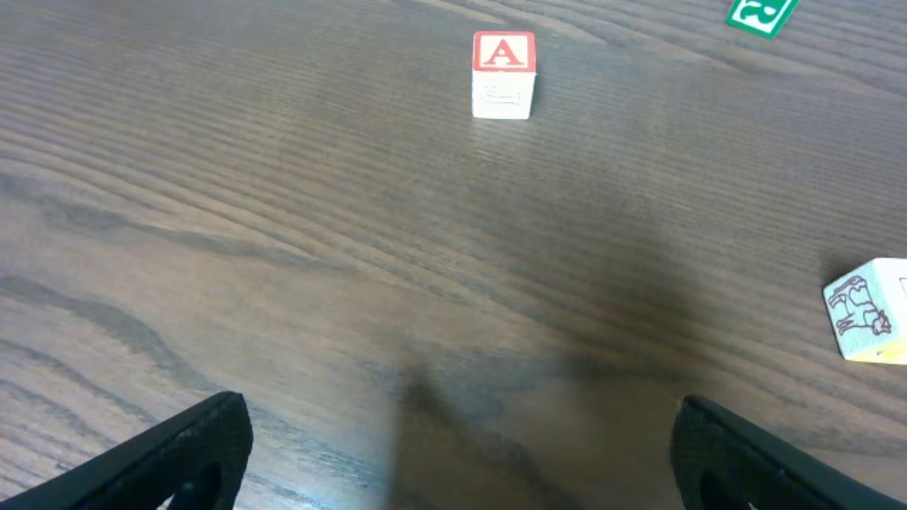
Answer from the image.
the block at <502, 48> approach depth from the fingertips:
17 cm
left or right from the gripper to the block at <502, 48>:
right
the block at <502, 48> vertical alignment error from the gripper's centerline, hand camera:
up: 6 cm
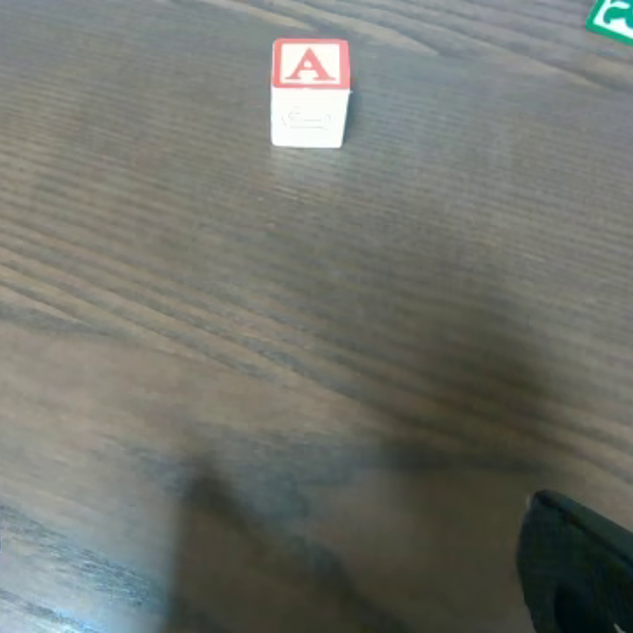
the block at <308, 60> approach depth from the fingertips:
17 cm
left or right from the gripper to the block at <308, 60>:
right
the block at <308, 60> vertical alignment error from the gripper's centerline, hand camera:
up: 6 cm
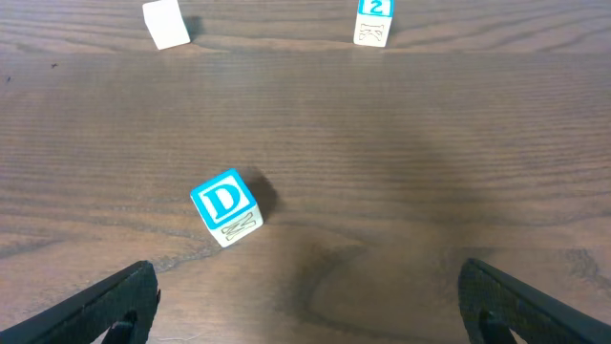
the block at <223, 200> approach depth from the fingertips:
8 cm
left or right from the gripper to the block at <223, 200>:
left
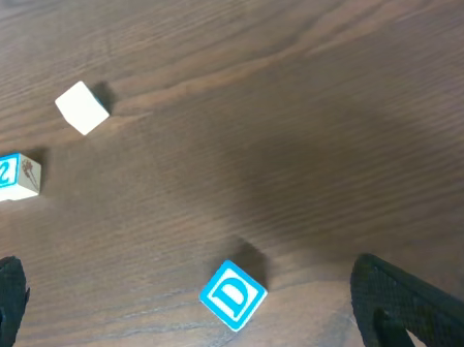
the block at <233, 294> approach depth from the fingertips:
8 cm
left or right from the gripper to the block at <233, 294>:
right
